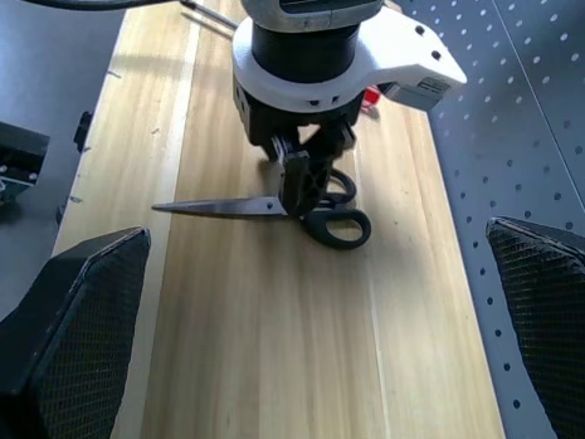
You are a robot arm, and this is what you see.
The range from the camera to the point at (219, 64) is 360 millimeters.
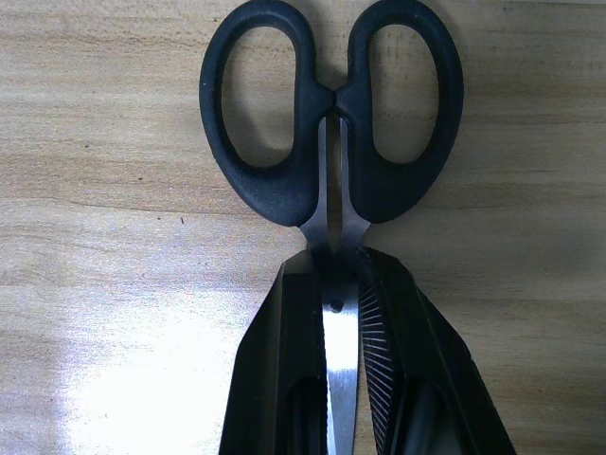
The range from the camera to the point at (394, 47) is 99 millimeters.
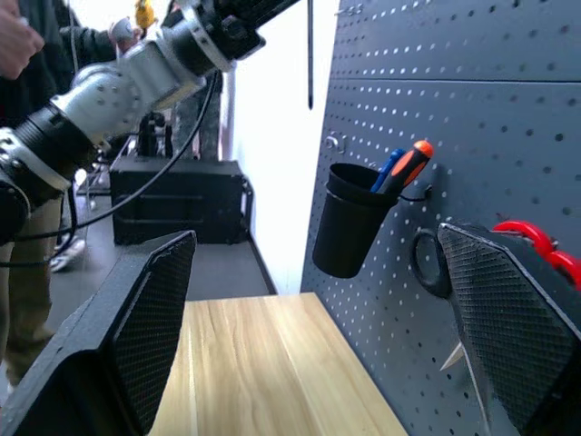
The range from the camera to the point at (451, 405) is 348 millimeters.
